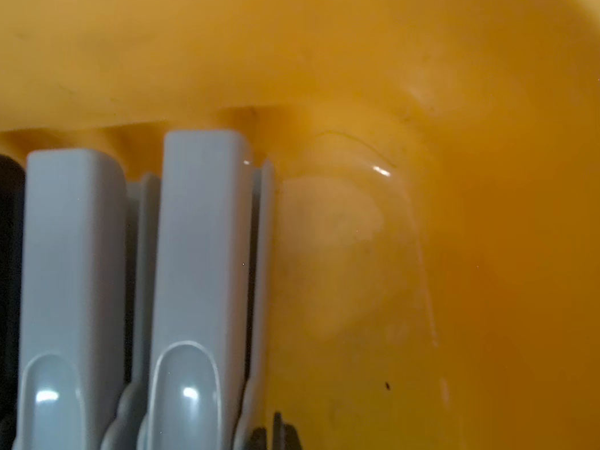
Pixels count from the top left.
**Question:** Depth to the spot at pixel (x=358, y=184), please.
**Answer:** Maybe 12.3 centimetres.

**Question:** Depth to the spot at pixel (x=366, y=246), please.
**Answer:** Maybe 12.3 centimetres.

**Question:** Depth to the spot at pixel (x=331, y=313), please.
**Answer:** Maybe 12.3 centimetres.

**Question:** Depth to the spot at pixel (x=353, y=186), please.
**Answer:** Maybe 12.3 centimetres.

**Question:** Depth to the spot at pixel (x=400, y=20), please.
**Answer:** Maybe 6.9 centimetres.

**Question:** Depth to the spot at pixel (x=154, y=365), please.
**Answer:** Maybe 9.0 centimetres.

